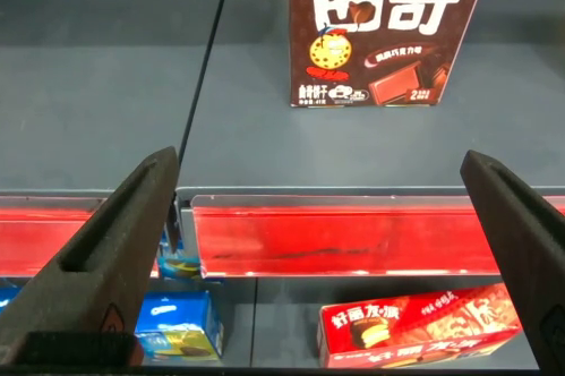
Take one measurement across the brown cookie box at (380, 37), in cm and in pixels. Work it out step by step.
Actual size ~ 8.7 cm
Edge pixels: (290, 37), (463, 37)
Apparent size = 463 - 290 = 173 px
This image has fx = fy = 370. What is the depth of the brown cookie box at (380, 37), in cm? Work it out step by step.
Depth = focal length * actual size / apparent size = 370 * 8.7 / 173 = 18.6 cm
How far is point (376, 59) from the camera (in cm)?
19.5
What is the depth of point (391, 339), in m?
0.432
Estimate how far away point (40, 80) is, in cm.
24.1
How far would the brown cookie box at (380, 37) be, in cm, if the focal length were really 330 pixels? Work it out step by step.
Depth = focal length * actual size / apparent size = 330 * 8.7 / 173 = 16.6 cm
